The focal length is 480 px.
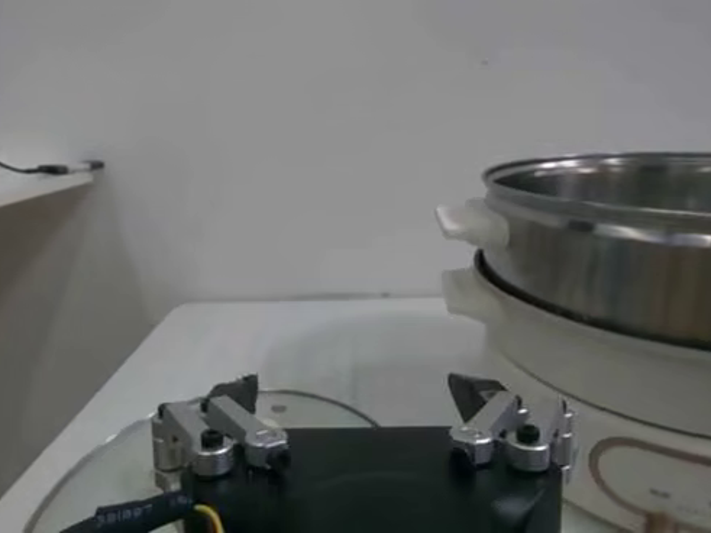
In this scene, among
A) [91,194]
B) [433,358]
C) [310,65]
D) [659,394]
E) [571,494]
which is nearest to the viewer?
[659,394]

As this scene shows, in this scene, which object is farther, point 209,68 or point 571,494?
point 209,68

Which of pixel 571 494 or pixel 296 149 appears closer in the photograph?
pixel 571 494

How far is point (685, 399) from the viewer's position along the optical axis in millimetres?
270

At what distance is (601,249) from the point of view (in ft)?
0.89

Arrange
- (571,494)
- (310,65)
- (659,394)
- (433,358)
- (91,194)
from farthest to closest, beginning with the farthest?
1. (91,194)
2. (310,65)
3. (433,358)
4. (571,494)
5. (659,394)

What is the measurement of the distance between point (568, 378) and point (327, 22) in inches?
20.46

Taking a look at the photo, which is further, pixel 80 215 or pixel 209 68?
pixel 80 215

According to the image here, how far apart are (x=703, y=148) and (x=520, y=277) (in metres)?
0.51

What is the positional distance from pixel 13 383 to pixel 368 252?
25.73 inches

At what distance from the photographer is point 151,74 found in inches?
24.97

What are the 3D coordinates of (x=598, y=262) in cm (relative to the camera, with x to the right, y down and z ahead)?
(13.8, -0.2, 27.6)

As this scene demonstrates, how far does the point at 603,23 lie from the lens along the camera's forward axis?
0.61m

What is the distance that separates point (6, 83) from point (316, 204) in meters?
0.47

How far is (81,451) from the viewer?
40.8 centimetres

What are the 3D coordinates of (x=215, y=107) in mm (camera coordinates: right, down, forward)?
(-194, -218, 647)

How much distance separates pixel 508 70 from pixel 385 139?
18.0cm

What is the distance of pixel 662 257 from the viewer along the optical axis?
0.832ft

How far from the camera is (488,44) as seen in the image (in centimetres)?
61.8

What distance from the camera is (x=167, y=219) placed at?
2.286 ft

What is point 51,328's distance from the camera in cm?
75.1

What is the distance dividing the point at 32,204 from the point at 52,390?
326 millimetres

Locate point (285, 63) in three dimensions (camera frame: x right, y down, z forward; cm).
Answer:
(-9.3, -27.0, 62.9)
